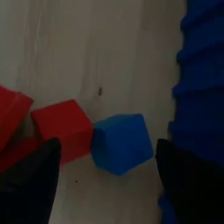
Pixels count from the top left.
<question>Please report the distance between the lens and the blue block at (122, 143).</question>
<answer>4.8 in</answer>
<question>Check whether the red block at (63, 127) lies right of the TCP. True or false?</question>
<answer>false</answer>
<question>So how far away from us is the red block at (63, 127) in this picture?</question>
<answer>4.8 in</answer>
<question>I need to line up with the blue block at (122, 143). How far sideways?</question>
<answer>right 0.5 in</answer>
